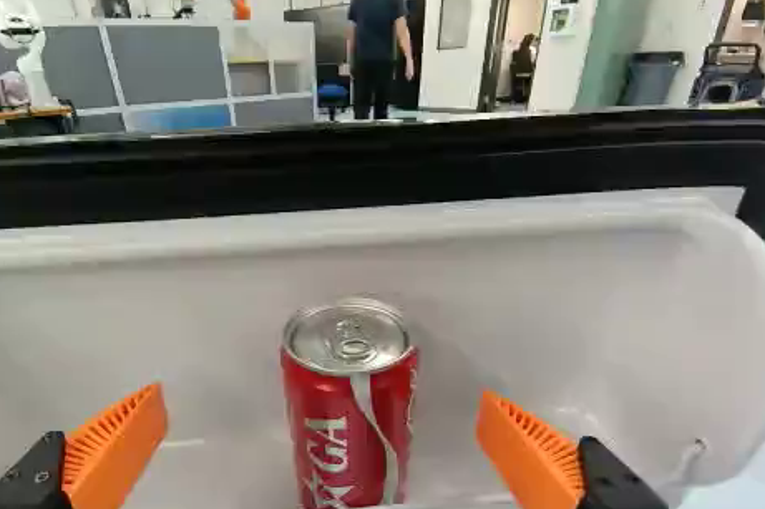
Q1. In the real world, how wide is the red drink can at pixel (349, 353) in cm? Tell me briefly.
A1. Just about 5.0 cm.

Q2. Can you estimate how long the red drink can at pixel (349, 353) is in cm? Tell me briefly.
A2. Estimated 9.0 cm.

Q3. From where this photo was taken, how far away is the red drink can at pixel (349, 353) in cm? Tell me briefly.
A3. It's 15.0 cm away.

